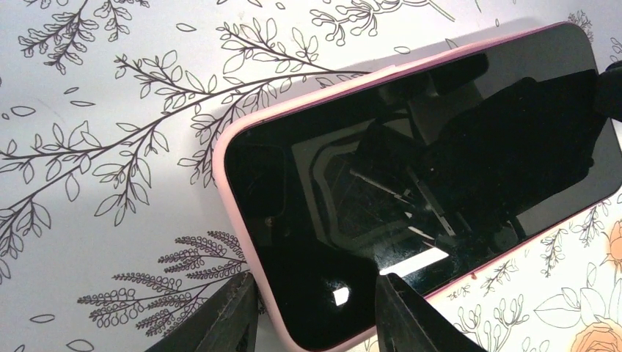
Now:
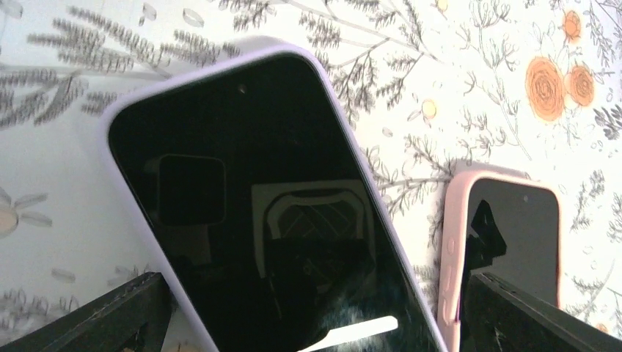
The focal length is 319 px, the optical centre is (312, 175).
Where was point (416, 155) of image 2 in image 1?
[244, 50]
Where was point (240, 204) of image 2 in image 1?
moved
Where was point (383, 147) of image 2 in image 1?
[184, 49]
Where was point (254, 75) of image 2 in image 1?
moved
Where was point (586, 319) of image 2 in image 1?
[592, 217]
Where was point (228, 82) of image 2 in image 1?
moved
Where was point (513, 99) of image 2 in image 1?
out of view
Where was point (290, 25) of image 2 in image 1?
out of view
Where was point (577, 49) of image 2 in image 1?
out of view
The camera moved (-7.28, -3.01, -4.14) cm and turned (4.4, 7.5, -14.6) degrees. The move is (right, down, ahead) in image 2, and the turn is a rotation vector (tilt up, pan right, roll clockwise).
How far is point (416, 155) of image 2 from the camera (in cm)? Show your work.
Match in image 1: (244, 50)
Lens distortion: small
Without the rotation = (244, 50) rotated by (-4.4, -7.5, 14.6) degrees = (233, 56)
Parallax in x = 233 - 416 = -183 px
Pixels from centre = 233 - 312 = -79 px
Depth = (focal length * move right - pixels from centre * move ahead) / parallax = (319 * (-7.28) - (-79) * (-4.14)) / (-183) = (-2322.32 - 327.06) / (-183) = -2649.38 / (-183) = 14.5 cm
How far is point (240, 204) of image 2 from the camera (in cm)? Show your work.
Match in image 1: it moved, so can't triangulate
Depth by eye ~ 10.0 cm
